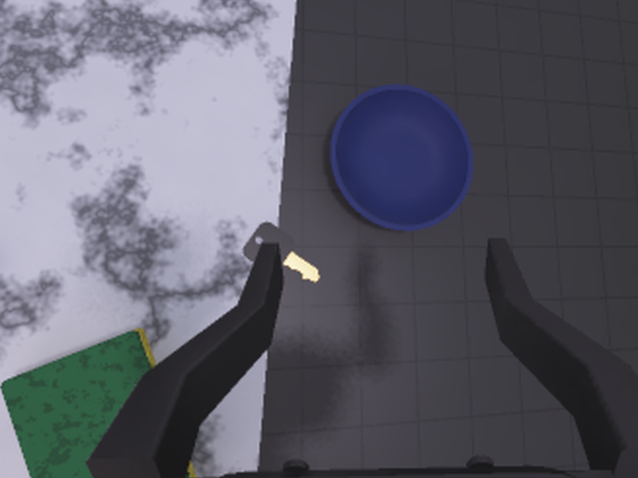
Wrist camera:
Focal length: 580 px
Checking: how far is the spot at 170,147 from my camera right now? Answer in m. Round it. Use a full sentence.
The spot at 170,147 is at a depth of 0.31m.
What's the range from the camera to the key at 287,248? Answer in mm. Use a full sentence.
Measured from the camera, the key at 287,248 is 313mm away.
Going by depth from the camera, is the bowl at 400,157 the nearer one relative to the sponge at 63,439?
No.
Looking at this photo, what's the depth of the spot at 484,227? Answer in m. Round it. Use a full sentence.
Relative to the camera, the spot at 484,227 sits at a depth of 0.34m.
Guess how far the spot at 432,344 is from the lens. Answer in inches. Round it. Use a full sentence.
In this image, the depth of the spot at 432,344 is roughly 13in.
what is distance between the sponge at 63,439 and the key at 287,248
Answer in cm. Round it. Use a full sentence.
The real-world distance between the sponge at 63,439 and the key at 287,248 is approximately 13cm.
